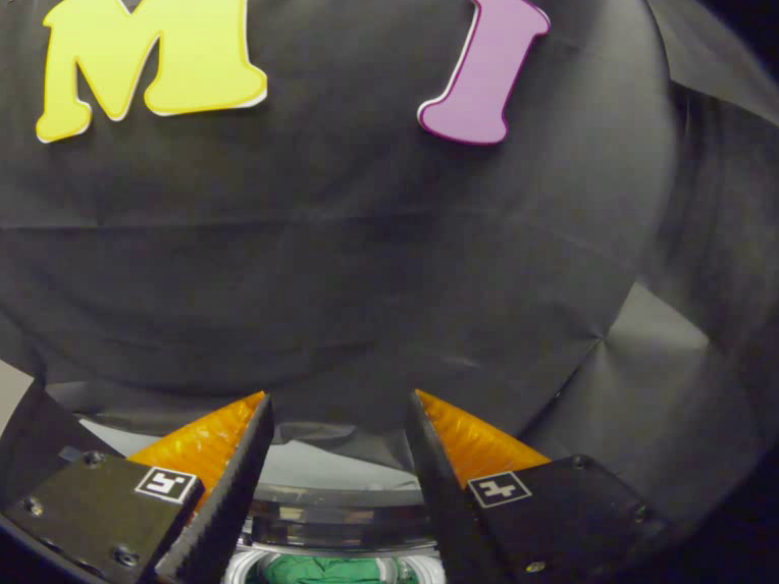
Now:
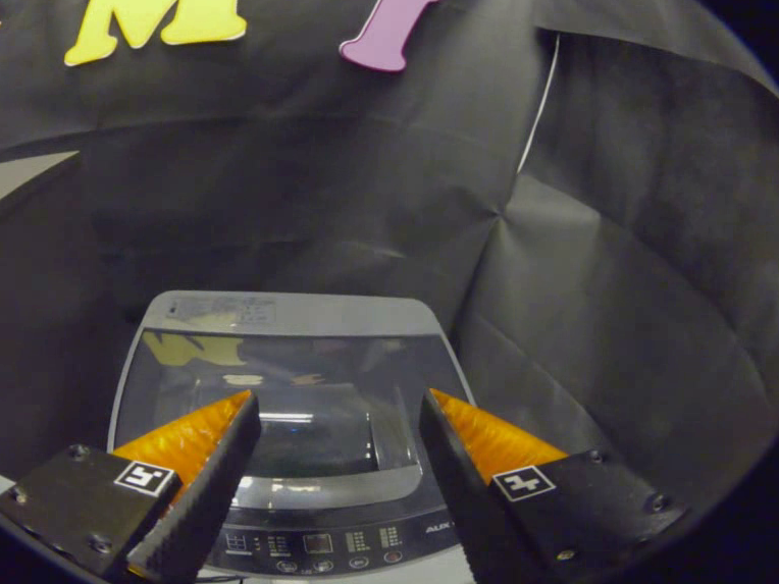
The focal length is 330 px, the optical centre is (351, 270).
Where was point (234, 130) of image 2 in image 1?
[272, 233]
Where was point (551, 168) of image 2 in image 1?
[667, 279]
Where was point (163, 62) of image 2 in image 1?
[158, 141]
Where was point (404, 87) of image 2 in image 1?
[501, 165]
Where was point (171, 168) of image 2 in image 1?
[198, 275]
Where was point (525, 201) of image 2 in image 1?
[631, 320]
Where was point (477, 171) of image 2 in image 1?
[583, 280]
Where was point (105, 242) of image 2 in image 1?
[136, 337]
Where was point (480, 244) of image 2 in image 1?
[572, 366]
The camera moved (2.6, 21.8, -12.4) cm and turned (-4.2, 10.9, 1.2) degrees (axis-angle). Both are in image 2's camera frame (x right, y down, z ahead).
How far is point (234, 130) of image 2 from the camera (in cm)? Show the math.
Match in image 1: (272, 233)
Lens distortion: too large to triangulate
Estimated depth ≈ 55.0 cm
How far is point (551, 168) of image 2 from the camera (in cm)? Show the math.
Match in image 1: (667, 279)
Lens distortion: too large to triangulate
Estimated depth ≈ 55.2 cm
